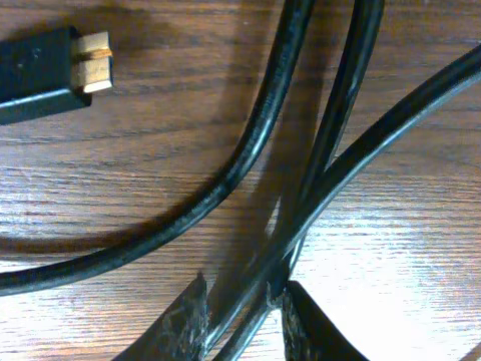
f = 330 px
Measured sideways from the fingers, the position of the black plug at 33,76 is 4 cm left.
